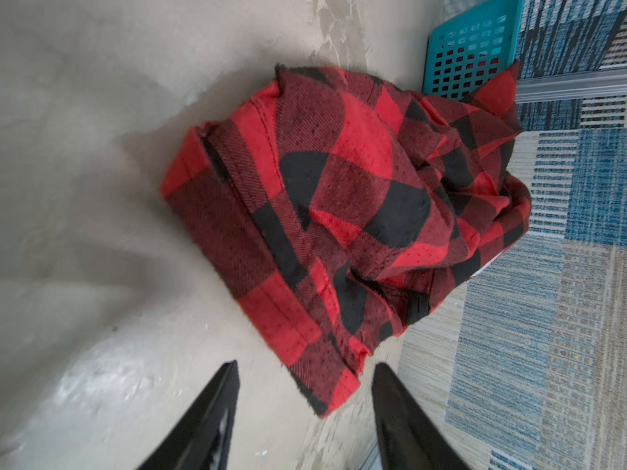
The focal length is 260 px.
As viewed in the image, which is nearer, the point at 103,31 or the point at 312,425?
the point at 103,31

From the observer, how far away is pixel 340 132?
0.125 metres

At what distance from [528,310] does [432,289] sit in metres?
0.432

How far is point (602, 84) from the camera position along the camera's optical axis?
0.527 meters

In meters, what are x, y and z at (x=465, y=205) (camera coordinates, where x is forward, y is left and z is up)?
(0.263, -0.149, 0.028)

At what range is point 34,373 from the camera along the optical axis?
0.078 meters

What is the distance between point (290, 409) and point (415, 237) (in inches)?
6.30

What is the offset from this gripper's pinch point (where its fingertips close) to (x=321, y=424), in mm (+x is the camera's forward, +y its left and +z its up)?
(176, -11, -131)

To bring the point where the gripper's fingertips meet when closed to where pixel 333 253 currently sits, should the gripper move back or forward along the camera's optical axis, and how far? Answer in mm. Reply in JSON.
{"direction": "forward", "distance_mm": 53}

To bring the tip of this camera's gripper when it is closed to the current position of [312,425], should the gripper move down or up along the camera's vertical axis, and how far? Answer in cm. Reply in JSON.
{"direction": "down", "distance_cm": 12.0}

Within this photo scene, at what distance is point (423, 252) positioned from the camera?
0.602ft

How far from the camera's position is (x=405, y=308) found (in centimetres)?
25.7

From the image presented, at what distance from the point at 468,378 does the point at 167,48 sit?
698mm

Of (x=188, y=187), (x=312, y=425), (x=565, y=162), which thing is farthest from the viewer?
(x=565, y=162)

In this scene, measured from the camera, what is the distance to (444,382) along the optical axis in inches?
23.16

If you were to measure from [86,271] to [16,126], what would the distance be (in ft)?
0.140

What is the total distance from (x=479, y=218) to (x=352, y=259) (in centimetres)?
16.8

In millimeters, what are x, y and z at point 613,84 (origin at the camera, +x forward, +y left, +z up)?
(520, -580, 273)

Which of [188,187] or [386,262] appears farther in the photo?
[386,262]

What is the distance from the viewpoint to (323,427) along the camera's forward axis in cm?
27.7

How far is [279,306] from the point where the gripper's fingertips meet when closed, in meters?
0.027

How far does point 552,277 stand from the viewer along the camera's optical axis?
1.737 ft

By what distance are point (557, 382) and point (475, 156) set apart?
471 millimetres

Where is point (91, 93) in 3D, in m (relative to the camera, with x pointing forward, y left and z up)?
(0.078, 0.069, 0.041)

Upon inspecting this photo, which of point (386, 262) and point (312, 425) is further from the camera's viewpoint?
point (312, 425)

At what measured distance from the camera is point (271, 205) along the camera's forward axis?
109mm

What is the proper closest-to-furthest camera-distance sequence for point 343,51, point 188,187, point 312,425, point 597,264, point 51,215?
point 51,215
point 188,187
point 343,51
point 312,425
point 597,264
